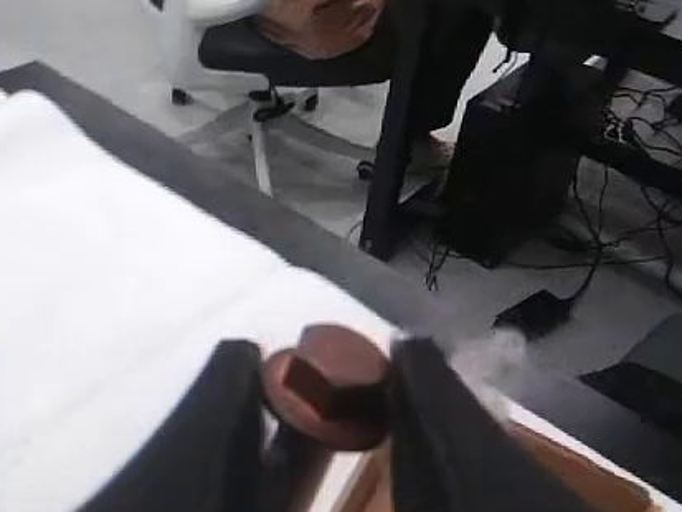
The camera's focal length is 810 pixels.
1. I'm checking: the copper bolt seen at (324, 387) further than 0.1 feet from the camera? Write 1 for yes and 0 for no.
1
2. I'm checking: the point at (369, 203) further than 9 feet from the camera? Write 1 for yes and 0 for no.
0
3. I'm checking: the point at (294, 175) further than 10 feet from the camera? Write 1 for yes and 0 for no.
0
4. I'm checking: the point at (37, 14) further than 5 feet from the camera? Write 1 for yes and 0 for no.
1
5. I'm checking: the point at (342, 205) further than 8.9 feet from the camera? Write 1 for yes and 0 for no.
0
6. I'm checking: the point at (445, 23) further than 2.6 feet from the camera? Write 1 for yes and 0 for no.
1
7. Estimate the distance that separates the copper bolt seen at (324, 387) and the point at (369, 203). Round it. Use a full sentence.
The Euclidean distance from the copper bolt seen at (324, 387) to the point at (369, 203) measures 5 feet.
